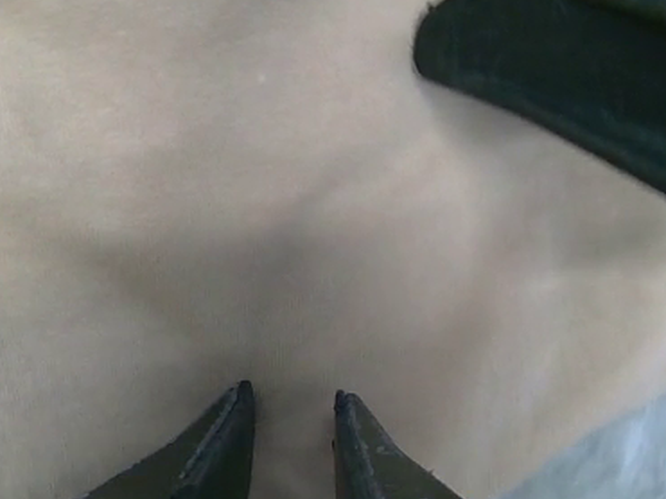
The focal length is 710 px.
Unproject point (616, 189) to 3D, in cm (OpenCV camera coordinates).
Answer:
(7.7, -1.6, 19.4)

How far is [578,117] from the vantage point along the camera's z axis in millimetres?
123

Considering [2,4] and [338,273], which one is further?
[338,273]

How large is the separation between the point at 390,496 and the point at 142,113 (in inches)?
3.39

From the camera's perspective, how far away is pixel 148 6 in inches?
5.34

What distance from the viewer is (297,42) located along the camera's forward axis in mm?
151

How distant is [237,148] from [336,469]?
7.1 centimetres

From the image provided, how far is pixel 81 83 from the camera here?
13.0cm

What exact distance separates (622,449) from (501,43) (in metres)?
0.132

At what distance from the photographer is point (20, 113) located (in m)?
0.125

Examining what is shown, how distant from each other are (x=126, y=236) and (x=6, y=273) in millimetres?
22

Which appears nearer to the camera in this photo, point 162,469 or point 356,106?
point 162,469

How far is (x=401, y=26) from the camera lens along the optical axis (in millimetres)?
163

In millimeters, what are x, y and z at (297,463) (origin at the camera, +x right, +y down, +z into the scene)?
(-8, 48, 153)

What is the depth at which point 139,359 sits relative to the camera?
13.6cm

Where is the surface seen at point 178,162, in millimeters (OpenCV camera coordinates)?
(-30, -17, 138)

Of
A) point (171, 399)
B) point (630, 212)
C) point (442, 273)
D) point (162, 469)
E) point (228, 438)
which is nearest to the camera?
point (162, 469)

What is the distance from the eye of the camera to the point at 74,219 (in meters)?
0.129

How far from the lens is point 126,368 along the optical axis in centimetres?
13.4

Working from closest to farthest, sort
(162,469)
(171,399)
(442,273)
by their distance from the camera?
(162,469)
(171,399)
(442,273)

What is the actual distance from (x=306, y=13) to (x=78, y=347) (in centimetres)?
8.2

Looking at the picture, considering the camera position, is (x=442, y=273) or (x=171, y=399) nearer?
(x=171, y=399)

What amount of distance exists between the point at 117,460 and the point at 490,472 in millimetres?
95
